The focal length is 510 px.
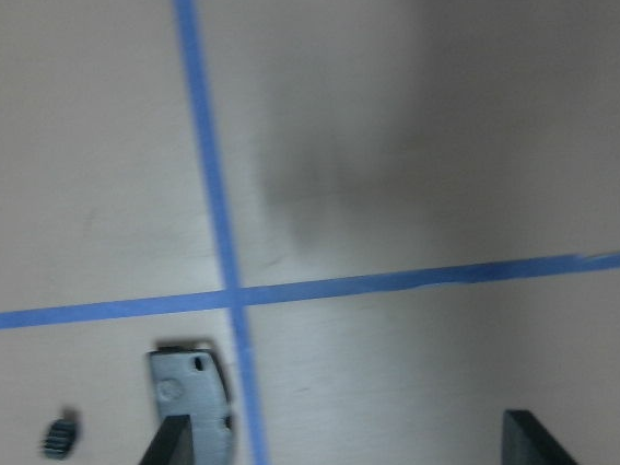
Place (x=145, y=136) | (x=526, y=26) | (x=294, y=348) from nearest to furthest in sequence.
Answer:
(x=526, y=26)
(x=145, y=136)
(x=294, y=348)

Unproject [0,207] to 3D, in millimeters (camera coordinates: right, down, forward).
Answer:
(-167, -14, 272)

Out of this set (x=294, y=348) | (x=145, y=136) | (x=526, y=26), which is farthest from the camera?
(x=294, y=348)

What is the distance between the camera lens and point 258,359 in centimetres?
28.6

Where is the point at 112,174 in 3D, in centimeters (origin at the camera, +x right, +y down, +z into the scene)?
(-10.3, -3.0, 26.5)

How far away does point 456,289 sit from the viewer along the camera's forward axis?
0.270 meters

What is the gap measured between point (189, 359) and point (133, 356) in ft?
0.111

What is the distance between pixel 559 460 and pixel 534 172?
6.64 inches

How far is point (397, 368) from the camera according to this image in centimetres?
28.3

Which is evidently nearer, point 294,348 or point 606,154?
point 606,154

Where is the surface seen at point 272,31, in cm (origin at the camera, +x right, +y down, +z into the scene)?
(-1.8, -9.6, 24.3)

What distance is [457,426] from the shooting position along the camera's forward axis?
0.952 ft

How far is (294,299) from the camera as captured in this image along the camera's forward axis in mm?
276

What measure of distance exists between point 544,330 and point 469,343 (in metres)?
0.040

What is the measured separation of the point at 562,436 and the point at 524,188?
0.147 meters

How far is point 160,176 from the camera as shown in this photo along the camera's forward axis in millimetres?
264

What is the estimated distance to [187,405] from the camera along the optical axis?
291 millimetres

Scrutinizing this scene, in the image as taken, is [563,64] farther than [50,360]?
No

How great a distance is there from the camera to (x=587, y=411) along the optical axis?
284mm

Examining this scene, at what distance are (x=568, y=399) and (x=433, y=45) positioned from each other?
0.205m

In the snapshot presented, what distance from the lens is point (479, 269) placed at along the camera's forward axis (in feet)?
0.876

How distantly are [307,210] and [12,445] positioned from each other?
23.7cm

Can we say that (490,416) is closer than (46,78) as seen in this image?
No
